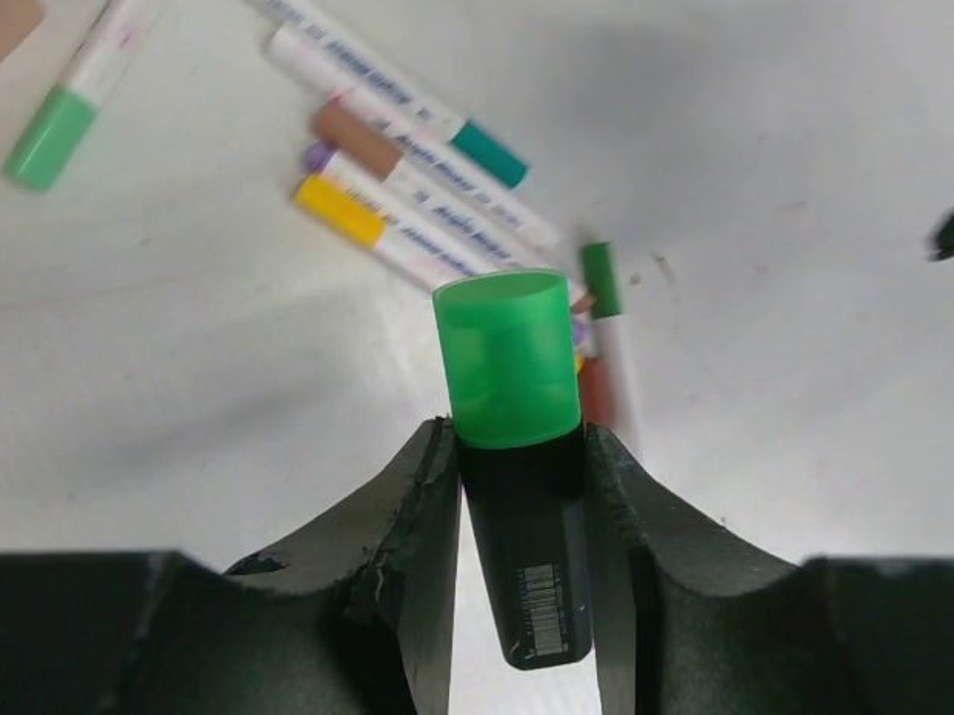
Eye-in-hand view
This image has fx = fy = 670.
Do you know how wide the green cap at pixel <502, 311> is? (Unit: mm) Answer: 25
